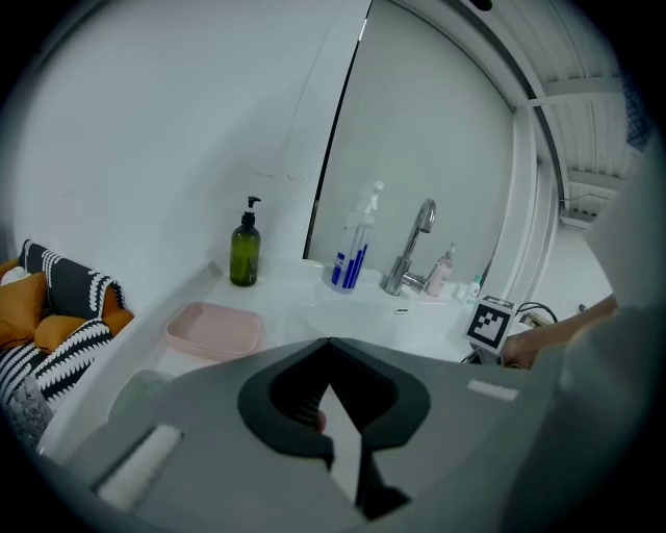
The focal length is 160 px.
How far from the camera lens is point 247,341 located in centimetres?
17.9

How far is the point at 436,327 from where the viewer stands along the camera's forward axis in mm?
444

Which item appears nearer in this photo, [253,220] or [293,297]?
[253,220]

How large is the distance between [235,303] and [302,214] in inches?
9.73

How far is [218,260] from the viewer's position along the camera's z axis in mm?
337

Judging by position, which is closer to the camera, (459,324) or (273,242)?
(273,242)

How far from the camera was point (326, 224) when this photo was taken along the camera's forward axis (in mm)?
552

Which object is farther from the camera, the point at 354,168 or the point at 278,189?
the point at 354,168

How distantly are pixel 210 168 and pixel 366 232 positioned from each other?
39.3 cm

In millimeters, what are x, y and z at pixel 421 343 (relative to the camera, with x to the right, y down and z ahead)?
(296, 255, 428)

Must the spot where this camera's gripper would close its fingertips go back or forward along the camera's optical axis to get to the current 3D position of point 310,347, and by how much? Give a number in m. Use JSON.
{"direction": "back", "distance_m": 0.019}

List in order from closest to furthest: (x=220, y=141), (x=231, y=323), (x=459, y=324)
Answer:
(x=231, y=323) < (x=220, y=141) < (x=459, y=324)

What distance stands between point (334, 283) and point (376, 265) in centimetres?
35.3

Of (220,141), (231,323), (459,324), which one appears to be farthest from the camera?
(459,324)

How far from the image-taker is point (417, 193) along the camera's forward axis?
599 millimetres

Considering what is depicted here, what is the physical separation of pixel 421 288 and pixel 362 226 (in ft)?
0.76

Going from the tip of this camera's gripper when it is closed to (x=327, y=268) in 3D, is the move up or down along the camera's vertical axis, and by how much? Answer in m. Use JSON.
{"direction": "up", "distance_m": 0.041}

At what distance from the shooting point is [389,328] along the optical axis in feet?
1.26

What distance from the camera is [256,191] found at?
1.077 feet

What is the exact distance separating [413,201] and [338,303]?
56.5 cm

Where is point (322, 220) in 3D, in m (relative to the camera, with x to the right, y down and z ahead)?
(-0.026, -0.154, 0.543)

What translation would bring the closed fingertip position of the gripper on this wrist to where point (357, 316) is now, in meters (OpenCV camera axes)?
(0.057, 0.071, 0.240)

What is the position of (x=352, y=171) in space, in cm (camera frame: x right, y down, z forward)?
(8.2, -33.1, 51.2)

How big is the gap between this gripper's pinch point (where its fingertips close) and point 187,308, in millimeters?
228

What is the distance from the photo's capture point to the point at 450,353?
0.39 metres

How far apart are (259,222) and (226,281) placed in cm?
15.7

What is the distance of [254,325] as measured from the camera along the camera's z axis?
21.0 cm
